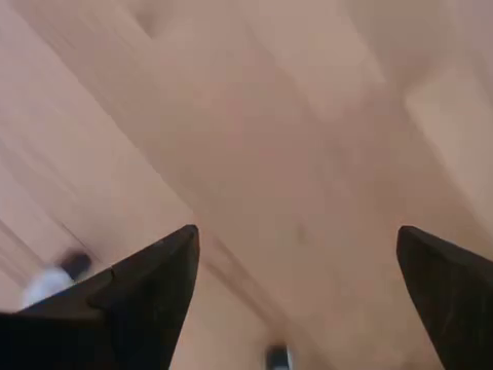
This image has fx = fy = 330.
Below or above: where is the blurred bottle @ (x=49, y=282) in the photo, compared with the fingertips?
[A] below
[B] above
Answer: A
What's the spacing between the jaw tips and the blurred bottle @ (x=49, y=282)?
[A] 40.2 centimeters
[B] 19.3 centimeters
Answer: B
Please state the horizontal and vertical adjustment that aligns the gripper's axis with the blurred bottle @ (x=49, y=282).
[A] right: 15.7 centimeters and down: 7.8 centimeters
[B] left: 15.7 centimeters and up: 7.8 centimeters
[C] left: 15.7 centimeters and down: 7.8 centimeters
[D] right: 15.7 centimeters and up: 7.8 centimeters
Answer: C
